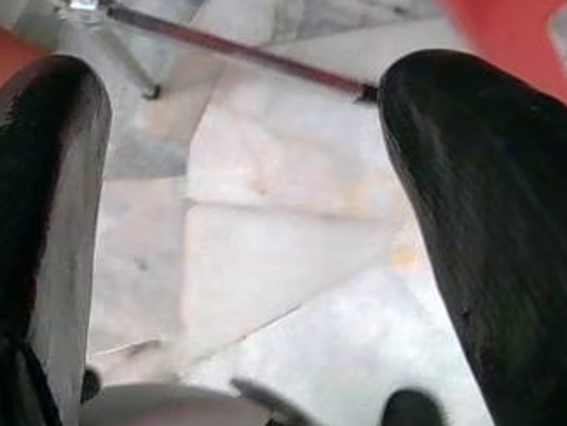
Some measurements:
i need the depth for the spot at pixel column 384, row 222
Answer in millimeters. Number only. 823
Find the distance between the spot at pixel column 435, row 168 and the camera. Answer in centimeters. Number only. 8.2
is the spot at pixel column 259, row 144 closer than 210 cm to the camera yes
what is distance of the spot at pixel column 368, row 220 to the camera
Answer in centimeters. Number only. 83.3
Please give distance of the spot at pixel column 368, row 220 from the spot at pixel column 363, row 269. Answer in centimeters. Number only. 5.5
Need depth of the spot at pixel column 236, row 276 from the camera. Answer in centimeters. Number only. 93.3
